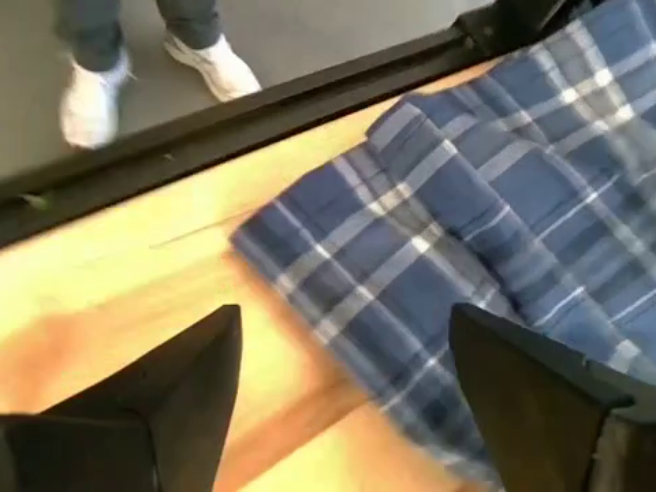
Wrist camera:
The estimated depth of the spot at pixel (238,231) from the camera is 14.5cm.
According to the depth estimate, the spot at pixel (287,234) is 14.9cm from the camera.
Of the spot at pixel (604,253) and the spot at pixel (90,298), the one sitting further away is the spot at pixel (604,253).
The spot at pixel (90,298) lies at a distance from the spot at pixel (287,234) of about 6.3cm.
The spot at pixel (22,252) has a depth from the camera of 12.5cm.
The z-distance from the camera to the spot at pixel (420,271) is 15.1cm.
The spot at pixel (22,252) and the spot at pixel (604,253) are 19.7cm apart.
